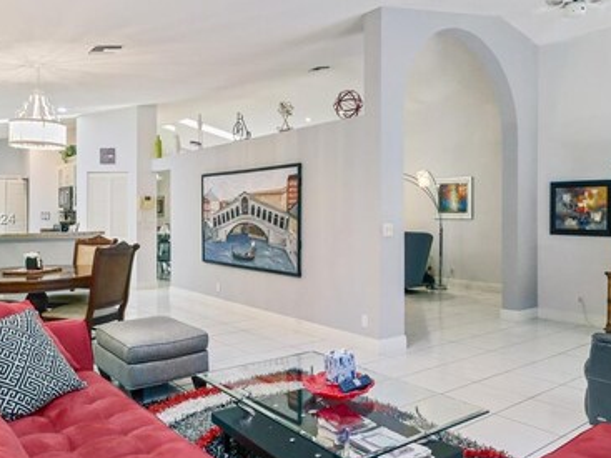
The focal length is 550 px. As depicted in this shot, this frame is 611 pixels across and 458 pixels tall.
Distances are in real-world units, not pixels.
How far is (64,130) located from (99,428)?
483cm

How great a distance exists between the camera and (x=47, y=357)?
255 cm

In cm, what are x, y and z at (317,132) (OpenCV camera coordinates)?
(13, -100, 568)

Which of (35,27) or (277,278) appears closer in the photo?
(35,27)

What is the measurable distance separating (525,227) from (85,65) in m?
5.25

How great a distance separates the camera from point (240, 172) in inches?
273

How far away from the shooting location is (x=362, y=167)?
16.7 ft

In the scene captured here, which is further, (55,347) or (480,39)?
(480,39)

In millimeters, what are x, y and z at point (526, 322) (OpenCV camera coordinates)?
(2465, 1035, 6039)

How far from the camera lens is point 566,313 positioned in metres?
5.99

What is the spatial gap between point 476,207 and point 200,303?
4.26 m

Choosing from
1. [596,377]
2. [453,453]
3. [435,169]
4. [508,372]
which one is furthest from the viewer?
[435,169]

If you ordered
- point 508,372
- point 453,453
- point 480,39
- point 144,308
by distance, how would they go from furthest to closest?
point 144,308 → point 480,39 → point 508,372 → point 453,453

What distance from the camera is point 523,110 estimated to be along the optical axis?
6.07m

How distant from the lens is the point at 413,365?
447 centimetres

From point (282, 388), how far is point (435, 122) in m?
6.78

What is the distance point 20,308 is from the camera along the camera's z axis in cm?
285

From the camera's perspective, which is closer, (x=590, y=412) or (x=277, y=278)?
(x=590, y=412)

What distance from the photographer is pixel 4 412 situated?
2281mm

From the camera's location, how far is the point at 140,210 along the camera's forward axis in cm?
931

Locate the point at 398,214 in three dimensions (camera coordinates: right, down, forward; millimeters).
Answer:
(843, -135, 4929)

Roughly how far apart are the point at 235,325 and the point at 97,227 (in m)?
4.58

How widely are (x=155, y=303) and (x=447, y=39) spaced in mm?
5141
